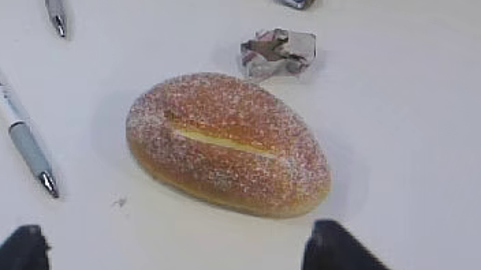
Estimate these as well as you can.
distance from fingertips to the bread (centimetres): 21.8
